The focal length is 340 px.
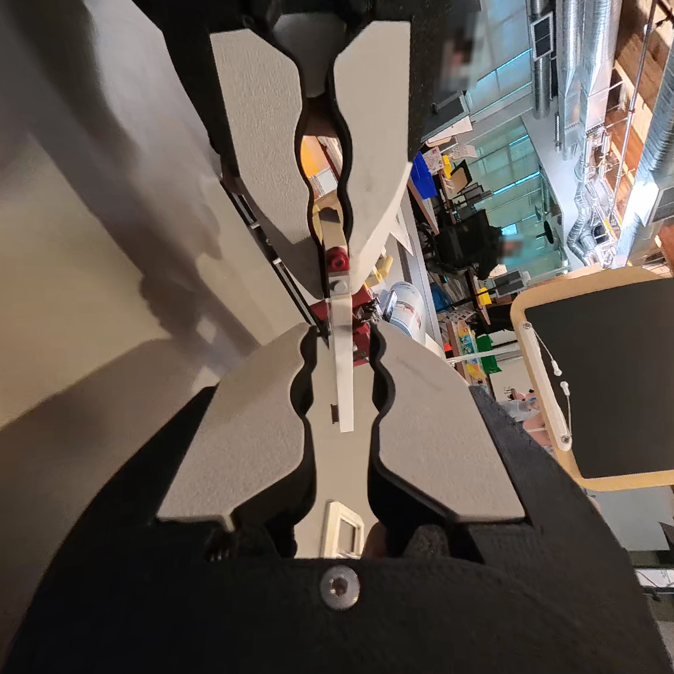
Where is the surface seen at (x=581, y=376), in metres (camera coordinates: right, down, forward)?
(0.389, 0.064, 0.534)

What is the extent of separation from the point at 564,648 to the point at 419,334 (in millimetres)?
383

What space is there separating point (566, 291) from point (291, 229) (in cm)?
62.1

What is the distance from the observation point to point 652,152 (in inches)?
132.42

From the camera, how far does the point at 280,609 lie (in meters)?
0.046

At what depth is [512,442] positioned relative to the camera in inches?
2.99

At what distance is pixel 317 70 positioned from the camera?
0.140 meters

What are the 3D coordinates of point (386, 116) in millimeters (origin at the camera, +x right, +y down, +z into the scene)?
(18, -77, 123)

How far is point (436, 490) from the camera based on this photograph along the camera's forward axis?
66 mm

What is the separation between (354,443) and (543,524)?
0.785ft

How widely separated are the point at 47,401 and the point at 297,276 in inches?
3.92

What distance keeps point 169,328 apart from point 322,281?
0.085 m

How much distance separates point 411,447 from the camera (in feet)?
0.247

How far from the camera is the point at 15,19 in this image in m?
0.158

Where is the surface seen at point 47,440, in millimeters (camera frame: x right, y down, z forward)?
(-98, 35, 119)

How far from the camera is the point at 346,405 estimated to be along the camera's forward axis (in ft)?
0.473

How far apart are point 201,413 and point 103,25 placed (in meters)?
0.240

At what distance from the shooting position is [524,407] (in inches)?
85.69
